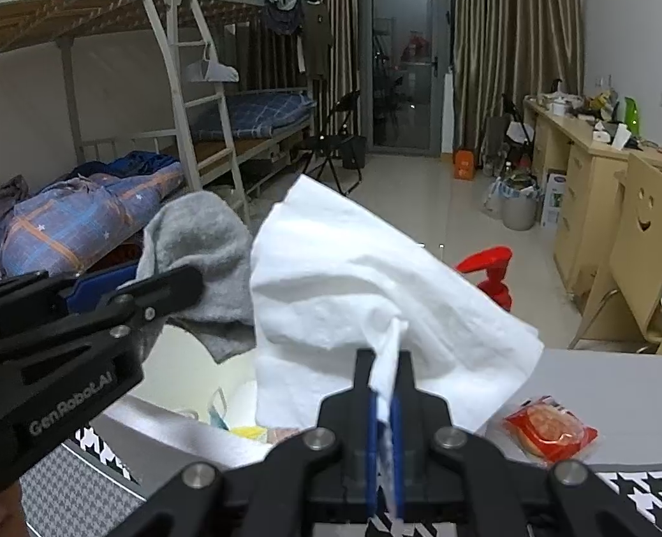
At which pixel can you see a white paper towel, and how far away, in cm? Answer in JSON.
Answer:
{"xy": [363, 286], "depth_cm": 12.3}

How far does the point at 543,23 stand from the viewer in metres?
2.60

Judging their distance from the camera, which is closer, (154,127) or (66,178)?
(66,178)

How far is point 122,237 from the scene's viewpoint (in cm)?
143.7

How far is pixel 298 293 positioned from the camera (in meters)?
0.13

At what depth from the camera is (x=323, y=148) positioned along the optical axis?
301.2cm

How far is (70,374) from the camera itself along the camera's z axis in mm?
90

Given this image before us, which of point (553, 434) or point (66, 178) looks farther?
point (66, 178)

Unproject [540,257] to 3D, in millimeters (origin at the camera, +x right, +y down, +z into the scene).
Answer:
(1183, -59, 1995)

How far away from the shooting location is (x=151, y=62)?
258.4 centimetres

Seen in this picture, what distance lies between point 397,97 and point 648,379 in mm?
3735

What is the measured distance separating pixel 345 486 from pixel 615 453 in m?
0.35

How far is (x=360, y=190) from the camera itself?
3.00 metres

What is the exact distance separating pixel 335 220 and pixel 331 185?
3.04m

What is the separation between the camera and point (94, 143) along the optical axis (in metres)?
2.06

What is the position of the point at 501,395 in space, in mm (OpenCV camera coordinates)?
(56, 43, 118)

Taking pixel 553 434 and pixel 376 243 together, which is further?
pixel 553 434

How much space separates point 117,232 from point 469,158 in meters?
2.73
